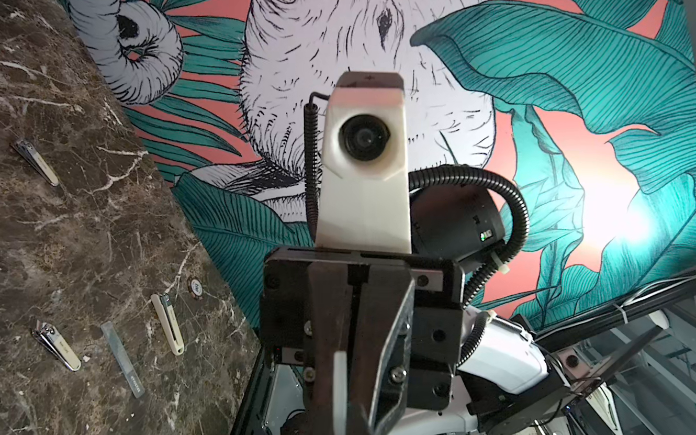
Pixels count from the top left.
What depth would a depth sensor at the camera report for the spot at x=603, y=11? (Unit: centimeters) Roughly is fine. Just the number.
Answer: 62
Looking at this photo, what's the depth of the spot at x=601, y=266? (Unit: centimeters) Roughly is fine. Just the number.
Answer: 76
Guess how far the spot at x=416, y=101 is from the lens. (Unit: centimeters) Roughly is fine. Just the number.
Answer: 66
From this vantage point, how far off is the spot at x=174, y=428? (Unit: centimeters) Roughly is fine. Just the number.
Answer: 43
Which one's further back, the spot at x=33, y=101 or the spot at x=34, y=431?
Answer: spot at x=33, y=101
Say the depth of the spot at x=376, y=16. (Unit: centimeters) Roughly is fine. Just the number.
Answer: 62
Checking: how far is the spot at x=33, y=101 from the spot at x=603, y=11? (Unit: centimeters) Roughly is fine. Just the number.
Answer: 87
